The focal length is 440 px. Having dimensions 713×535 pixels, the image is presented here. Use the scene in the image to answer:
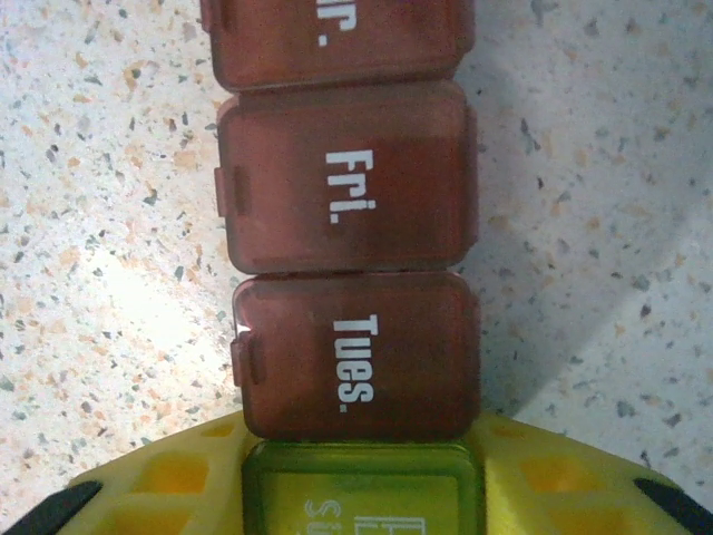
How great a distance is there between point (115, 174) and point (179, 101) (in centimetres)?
2.1

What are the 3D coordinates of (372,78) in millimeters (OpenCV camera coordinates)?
(2, -29, 64)

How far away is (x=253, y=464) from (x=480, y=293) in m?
0.054

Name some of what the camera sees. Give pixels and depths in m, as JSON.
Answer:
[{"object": "containers", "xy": [345, 212], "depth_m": 0.067}]

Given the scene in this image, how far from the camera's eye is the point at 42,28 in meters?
0.091

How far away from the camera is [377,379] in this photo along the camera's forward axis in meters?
0.070

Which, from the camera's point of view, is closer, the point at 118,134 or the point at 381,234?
the point at 381,234

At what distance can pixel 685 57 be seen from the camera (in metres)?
0.081

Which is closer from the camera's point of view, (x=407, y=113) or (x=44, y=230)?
(x=407, y=113)

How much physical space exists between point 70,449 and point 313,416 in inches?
2.81

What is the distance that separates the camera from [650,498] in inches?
2.31

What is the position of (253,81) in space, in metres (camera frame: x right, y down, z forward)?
(-0.016, -0.029, 0.067)

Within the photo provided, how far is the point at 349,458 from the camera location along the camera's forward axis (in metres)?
0.071

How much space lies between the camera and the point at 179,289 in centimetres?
9.6

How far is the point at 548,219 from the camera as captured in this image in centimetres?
8.7

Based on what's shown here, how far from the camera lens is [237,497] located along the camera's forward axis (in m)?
0.072
